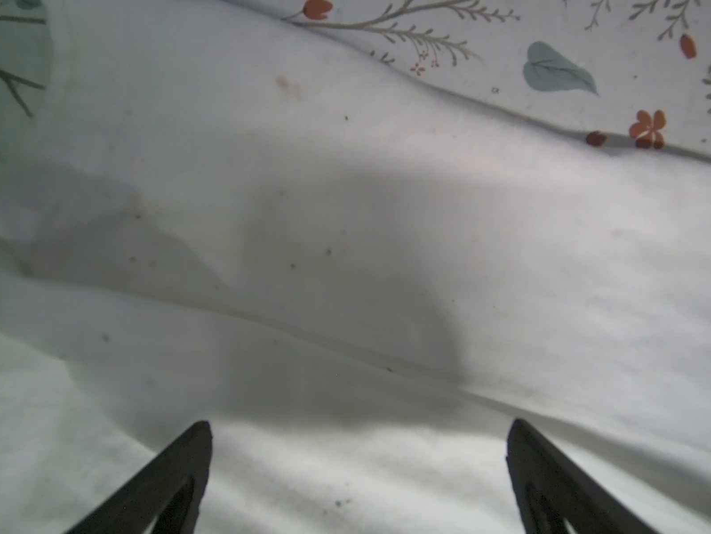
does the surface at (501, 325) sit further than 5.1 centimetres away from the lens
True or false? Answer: True.
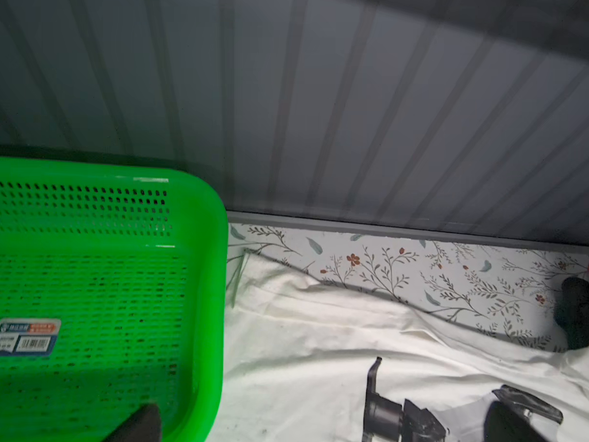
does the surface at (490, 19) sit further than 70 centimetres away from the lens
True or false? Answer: False.
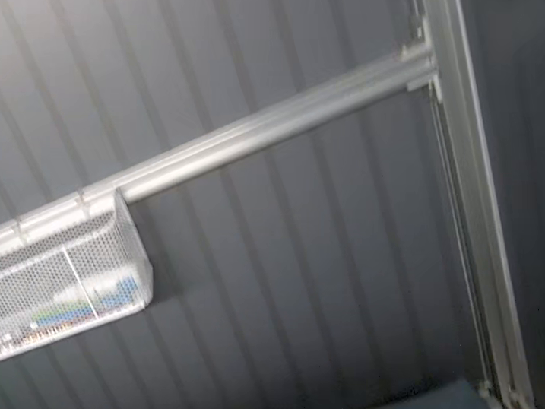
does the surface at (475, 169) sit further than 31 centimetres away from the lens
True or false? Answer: True.
